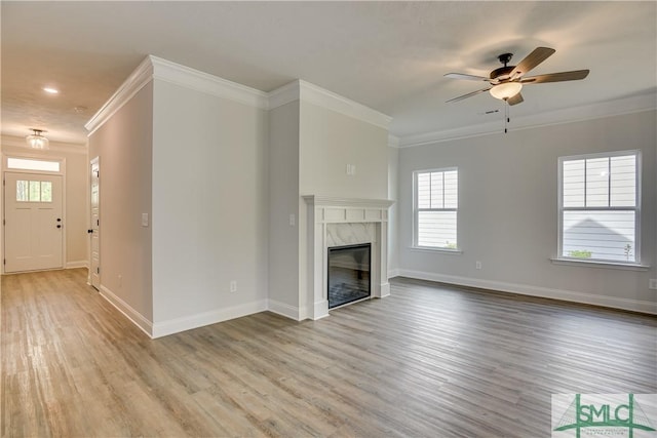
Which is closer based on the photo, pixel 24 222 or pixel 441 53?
pixel 441 53

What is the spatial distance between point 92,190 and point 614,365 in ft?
22.8

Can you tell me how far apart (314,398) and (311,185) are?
2.42 metres

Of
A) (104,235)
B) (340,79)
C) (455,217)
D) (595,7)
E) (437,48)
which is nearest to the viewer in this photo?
(595,7)

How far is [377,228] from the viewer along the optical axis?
16.5ft

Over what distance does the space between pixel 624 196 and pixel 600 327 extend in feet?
6.39

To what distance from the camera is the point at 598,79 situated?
3746mm

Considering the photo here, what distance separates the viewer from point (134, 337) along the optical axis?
330 cm

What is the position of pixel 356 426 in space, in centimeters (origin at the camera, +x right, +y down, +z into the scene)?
(17, 122, 196)

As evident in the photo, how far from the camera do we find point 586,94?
4.25 m

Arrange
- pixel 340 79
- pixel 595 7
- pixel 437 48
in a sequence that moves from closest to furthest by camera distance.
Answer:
pixel 595 7
pixel 437 48
pixel 340 79

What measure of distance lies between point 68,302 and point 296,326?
135 inches

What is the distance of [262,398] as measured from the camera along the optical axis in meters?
2.24

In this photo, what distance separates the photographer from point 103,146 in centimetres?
478

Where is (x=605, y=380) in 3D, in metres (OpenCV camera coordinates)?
(2.08, 1.21, 2.49)

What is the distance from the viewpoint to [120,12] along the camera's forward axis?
2.46 meters

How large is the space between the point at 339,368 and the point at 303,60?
2863 mm

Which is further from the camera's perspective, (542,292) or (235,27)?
(542,292)

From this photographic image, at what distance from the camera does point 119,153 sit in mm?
4125

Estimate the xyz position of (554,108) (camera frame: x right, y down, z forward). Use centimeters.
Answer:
(325, -159, 476)

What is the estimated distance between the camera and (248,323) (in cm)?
374

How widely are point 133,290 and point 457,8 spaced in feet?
13.6

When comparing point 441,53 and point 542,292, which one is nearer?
point 441,53
